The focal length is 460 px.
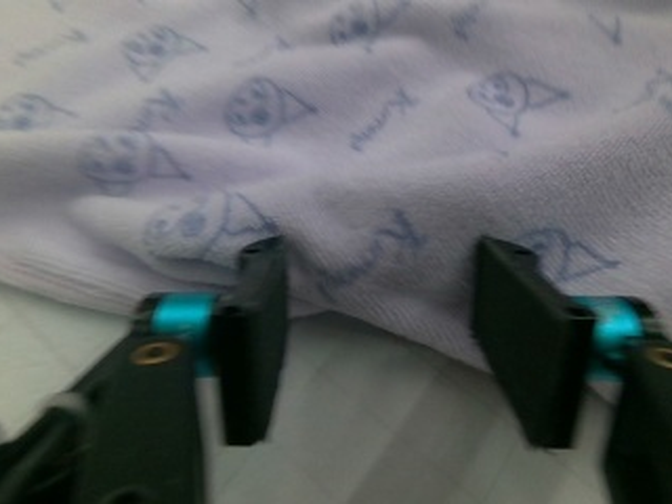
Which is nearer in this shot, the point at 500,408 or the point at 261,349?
the point at 261,349

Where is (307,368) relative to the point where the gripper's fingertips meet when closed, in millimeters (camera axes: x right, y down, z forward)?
(-17, 22, 2)

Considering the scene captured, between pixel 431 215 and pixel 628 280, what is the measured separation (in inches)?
1.84

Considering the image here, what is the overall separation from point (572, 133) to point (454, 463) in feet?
0.286

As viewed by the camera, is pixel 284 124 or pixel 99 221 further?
pixel 284 124

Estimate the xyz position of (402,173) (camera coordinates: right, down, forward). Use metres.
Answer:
(0.016, -0.019, 0.110)

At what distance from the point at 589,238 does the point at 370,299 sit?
0.179 ft

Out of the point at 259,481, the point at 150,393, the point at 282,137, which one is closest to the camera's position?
the point at 150,393

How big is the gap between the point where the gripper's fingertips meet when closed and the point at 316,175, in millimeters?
31

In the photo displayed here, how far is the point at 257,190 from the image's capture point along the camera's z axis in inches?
4.44

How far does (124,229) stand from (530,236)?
96 mm

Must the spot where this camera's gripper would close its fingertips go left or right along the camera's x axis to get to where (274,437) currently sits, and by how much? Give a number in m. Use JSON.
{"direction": "left", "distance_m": 0.025}

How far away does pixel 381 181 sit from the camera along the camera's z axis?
10.8 cm

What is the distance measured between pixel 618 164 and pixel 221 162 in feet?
0.332

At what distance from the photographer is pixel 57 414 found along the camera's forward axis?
2.43 inches

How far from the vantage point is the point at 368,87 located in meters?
0.147

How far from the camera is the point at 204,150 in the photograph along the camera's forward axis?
0.126 metres

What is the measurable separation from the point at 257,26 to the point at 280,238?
10.9cm

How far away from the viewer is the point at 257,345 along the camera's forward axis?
2.88 inches

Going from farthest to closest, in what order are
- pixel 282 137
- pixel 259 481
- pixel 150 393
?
pixel 282 137 → pixel 259 481 → pixel 150 393

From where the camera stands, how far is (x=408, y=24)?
0.156 metres

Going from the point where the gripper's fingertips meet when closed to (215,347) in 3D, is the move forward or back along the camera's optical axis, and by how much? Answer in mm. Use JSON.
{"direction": "back", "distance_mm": 40}

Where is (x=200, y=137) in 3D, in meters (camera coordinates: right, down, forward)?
(-0.038, -0.033, 0.130)

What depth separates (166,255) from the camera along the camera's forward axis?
10.6cm

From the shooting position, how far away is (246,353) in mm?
72

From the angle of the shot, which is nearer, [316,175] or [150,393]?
[150,393]

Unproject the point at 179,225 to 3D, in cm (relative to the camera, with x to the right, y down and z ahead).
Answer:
(-3.7, -0.6, 10.7)
